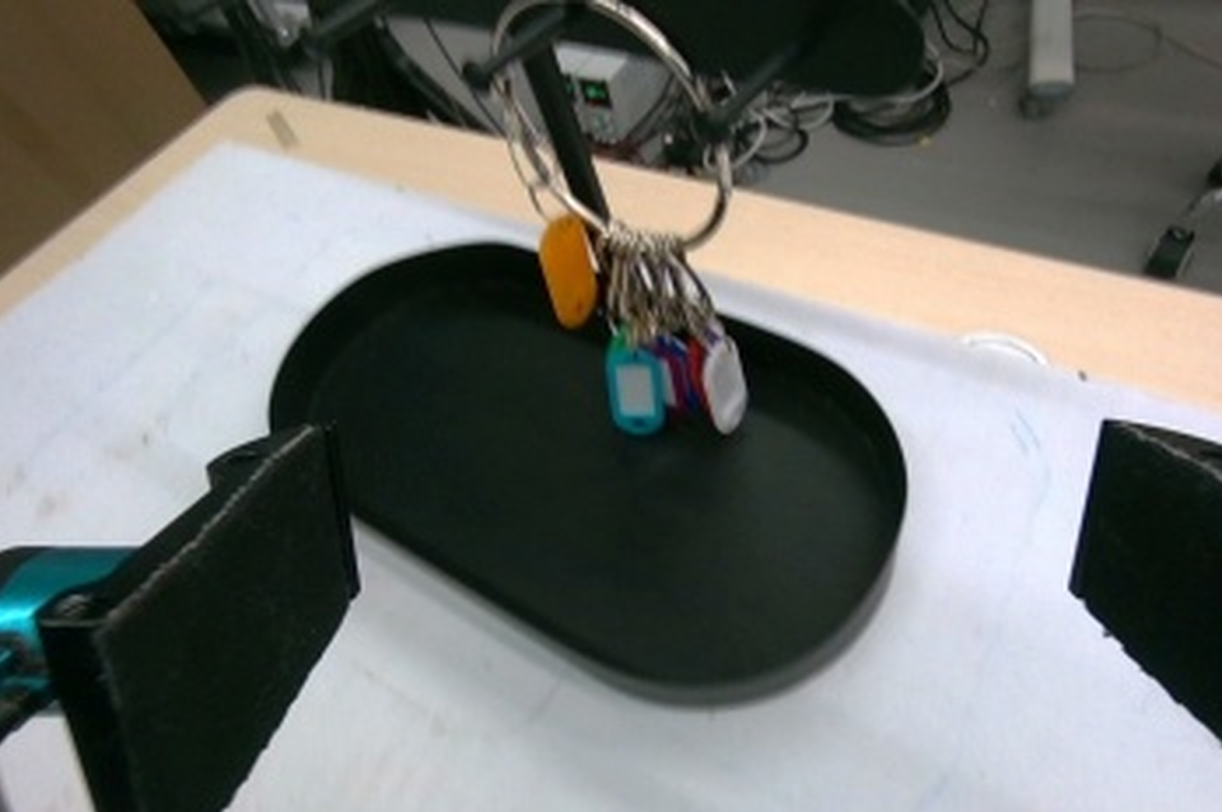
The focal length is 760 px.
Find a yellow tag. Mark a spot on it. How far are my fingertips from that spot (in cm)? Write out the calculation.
Where the fingertips would meet: at (689, 463), depth ≈ 11.2 cm
Yellow tag: at (565, 239), depth ≈ 27.0 cm
Ahead = object depth − fingertip depth = 27.0 − 11.2 = 15.8 cm
Right of the fingertips ≈ -3.2 cm
Down from the fingertips ≈ -7.0 cm
Distance = √(ahead² + right² + down²) = √(15.8² + (-3.2)² + (-7.0)²) = 17.6 cm
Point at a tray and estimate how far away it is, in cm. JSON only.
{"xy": [684, 547], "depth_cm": 30.3}
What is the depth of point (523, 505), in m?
0.33
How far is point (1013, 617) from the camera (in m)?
0.26
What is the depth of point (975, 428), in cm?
30.9
